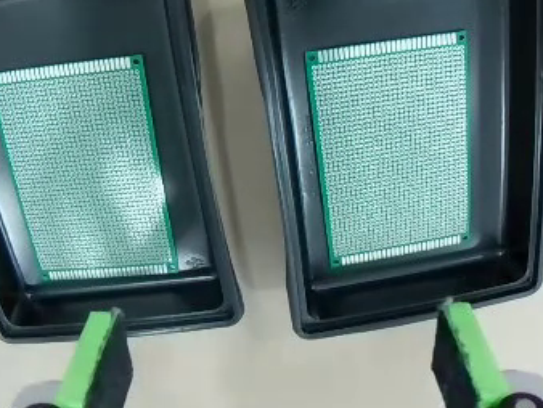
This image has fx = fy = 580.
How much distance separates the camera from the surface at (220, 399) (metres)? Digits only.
0.364
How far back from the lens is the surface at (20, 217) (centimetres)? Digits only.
29.4
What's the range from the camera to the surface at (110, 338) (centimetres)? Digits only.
13.2
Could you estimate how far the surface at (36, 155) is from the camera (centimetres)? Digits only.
27.7
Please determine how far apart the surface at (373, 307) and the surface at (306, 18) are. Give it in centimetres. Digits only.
15.2
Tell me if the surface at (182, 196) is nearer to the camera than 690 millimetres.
yes
